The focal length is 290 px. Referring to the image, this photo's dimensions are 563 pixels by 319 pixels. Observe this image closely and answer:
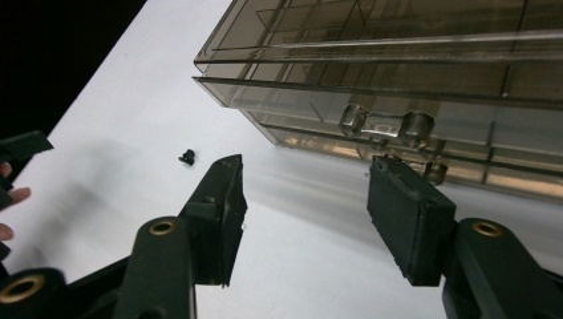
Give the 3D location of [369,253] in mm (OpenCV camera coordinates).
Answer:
(54, 58, 177)

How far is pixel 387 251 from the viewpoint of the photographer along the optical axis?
172 millimetres

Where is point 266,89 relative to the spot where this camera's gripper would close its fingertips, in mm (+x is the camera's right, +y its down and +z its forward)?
(-16, -41, 31)

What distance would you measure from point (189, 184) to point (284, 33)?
164 mm

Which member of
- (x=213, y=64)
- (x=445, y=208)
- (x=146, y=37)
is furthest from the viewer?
(x=146, y=37)

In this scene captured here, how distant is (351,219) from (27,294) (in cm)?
16.8

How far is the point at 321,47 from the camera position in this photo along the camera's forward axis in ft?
0.413

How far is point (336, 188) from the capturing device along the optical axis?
0.678 feet

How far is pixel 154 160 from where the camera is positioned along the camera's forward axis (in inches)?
12.80

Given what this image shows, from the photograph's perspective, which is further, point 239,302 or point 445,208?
point 239,302

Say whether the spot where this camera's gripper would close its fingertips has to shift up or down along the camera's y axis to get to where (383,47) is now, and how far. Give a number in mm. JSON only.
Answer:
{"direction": "up", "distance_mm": 49}

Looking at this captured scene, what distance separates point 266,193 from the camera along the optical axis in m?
0.233

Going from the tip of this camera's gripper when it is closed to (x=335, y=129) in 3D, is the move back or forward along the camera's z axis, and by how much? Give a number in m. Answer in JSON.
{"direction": "forward", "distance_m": 0.061}

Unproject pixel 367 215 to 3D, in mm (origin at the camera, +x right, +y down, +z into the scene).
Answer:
(56, 37, 188)

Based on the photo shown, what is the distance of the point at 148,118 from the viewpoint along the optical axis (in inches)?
14.59

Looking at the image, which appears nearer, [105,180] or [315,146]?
[315,146]

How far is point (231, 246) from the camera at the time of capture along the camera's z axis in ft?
0.268

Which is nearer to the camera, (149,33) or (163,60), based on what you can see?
(163,60)

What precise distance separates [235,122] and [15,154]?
0.242 metres

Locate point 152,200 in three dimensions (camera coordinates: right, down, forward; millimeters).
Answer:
(-133, 42, 297)

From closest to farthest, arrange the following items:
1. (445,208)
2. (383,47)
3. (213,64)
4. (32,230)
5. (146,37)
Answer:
(445,208) → (383,47) → (213,64) → (32,230) → (146,37)

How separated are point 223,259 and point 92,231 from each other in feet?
1.054

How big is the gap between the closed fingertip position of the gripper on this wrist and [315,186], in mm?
105

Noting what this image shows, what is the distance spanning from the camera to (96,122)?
17.20 inches

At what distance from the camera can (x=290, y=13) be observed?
20.4cm

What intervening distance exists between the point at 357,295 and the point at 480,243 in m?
0.124

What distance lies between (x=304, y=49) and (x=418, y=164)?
0.305 feet
